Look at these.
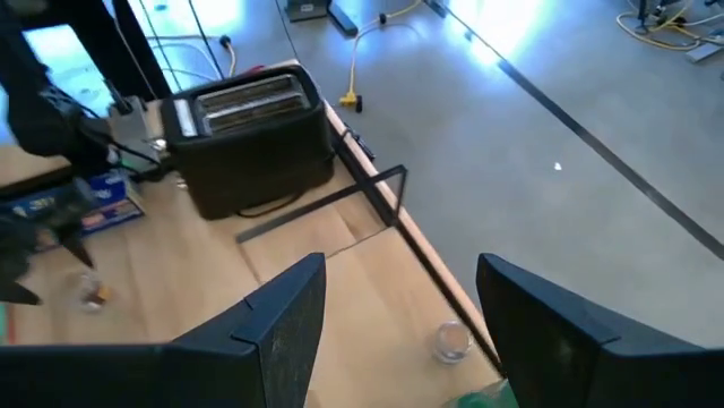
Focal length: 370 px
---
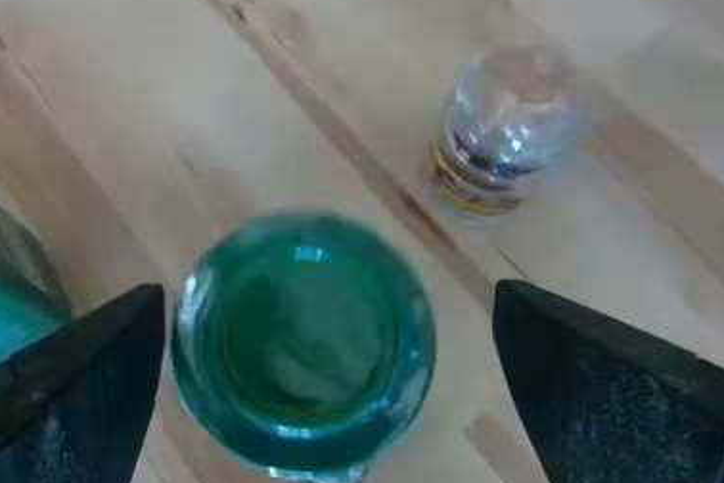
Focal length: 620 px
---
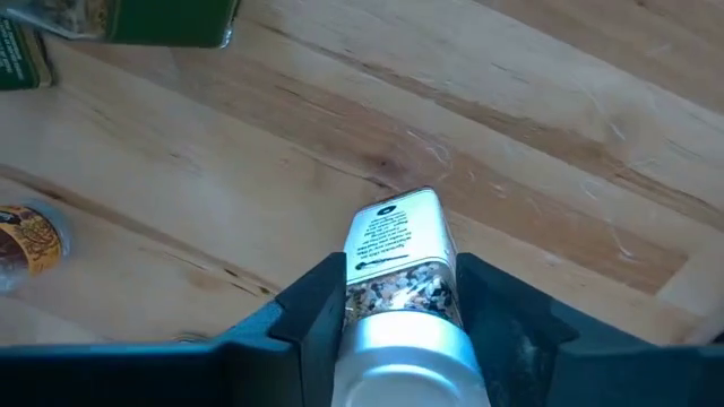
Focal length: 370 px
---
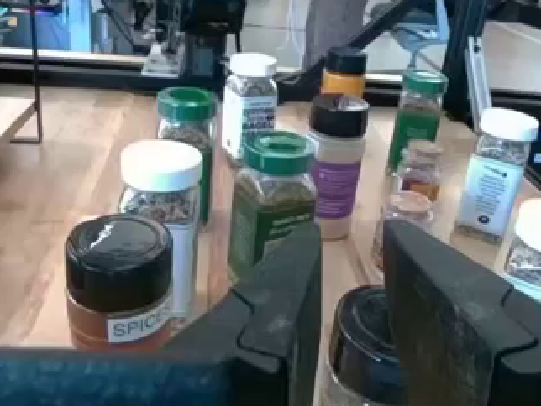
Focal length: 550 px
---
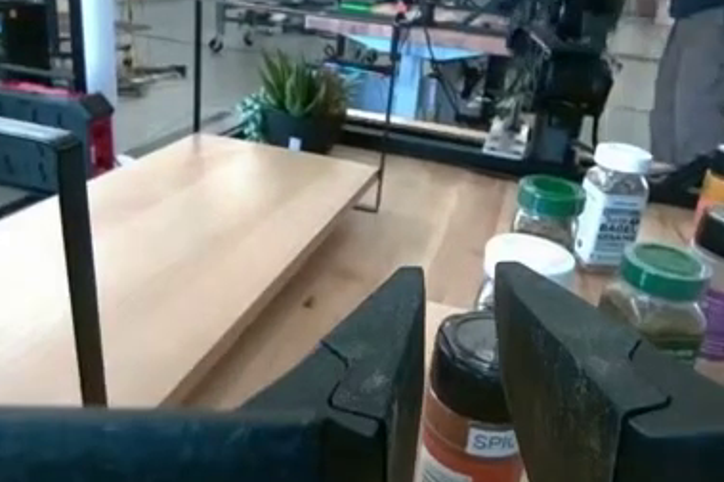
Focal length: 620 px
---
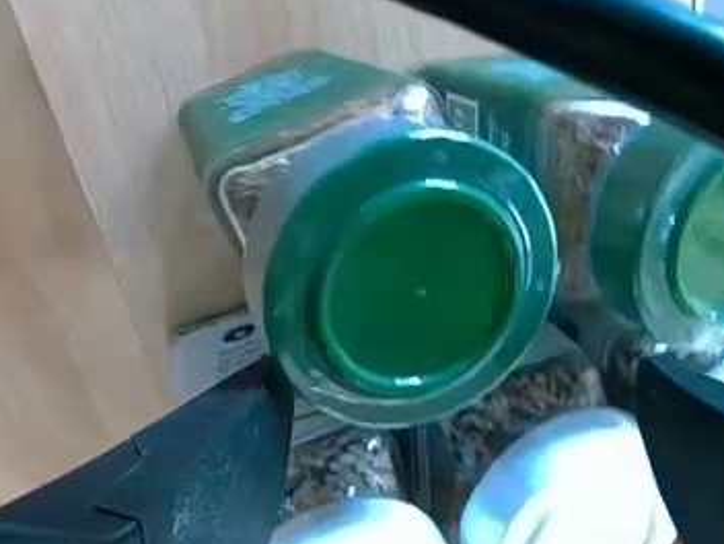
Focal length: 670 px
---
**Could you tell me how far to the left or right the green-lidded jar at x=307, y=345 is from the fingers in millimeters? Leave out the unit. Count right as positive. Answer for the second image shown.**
-5

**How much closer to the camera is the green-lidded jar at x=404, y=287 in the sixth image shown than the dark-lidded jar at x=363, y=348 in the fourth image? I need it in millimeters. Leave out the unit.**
100

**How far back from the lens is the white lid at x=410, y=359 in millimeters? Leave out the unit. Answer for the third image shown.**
89

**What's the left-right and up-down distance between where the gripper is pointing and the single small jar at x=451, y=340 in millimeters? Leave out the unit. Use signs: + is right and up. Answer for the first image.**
83, -231

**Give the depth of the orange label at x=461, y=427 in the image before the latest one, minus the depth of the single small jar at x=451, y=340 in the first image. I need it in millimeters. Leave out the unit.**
-183

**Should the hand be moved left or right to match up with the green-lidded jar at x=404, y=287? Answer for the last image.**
left

